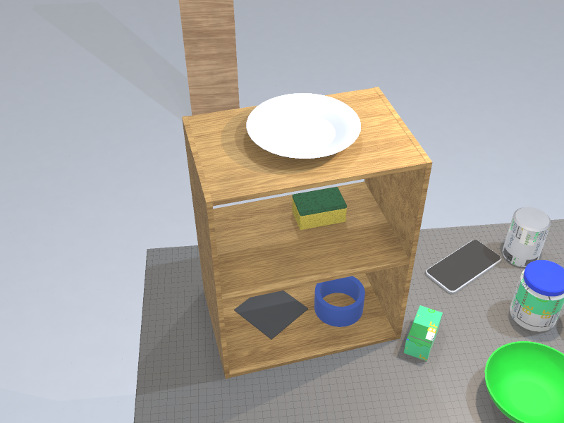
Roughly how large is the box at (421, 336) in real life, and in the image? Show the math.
Physical size: about 9.5 cm
Opposite edges: (414, 356), (431, 309)
Size in pixels = sqrt((431 - 414)^2 + (356 - 309)^2) = 50 px
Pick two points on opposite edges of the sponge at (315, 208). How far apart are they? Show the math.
Physical size: about 9.4 cm
Opposite edges: (293, 212), (346, 203)
Size in pixels = sqrt((346 - 293)^2 + (212 - 203)^2) = 54 px
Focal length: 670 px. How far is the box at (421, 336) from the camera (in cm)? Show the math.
Depth = focal length * physical size / size in pixels = 670 * 9.5 / 50 = 127.3 cm
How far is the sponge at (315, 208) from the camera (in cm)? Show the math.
Depth = focal length * physical size / size in pixels = 670 * 9.4 / 54 = 116.6 cm
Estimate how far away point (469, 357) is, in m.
1.23
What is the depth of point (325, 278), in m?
1.09
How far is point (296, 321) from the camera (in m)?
1.28
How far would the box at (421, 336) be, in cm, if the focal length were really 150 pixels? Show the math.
Depth = focal length * physical size / size in pixels = 150 * 9.5 / 50 = 28.5 cm
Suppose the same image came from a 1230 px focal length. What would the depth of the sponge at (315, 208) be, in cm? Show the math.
Depth = focal length * physical size / size in pixels = 1230 * 9.4 / 54 = 214.1 cm
